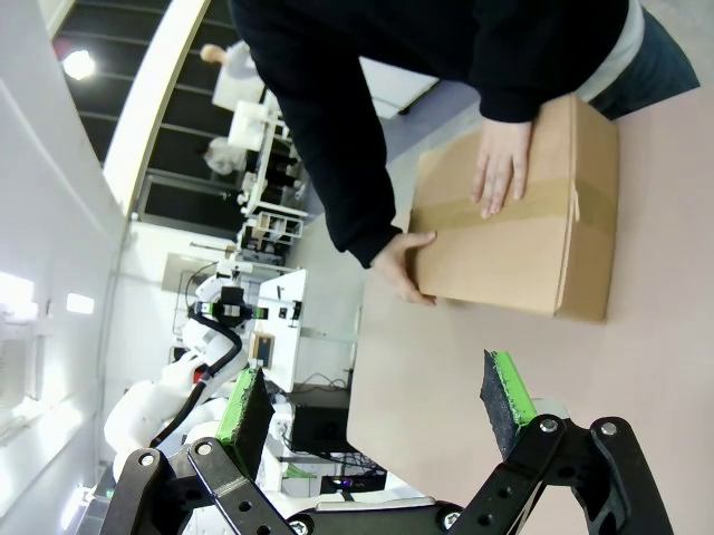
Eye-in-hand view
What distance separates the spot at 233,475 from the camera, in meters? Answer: 0.089 m
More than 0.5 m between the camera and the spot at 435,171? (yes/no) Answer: yes
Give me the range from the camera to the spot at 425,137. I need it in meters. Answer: 2.517 m
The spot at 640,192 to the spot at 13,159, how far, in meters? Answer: 2.574 m
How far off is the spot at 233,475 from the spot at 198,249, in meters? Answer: 5.068 m
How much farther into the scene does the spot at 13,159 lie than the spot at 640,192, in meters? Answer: 1.180 m
